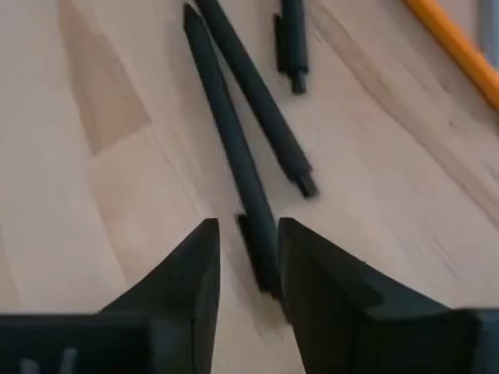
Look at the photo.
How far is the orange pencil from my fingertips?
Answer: 10.8 cm in a straight line.
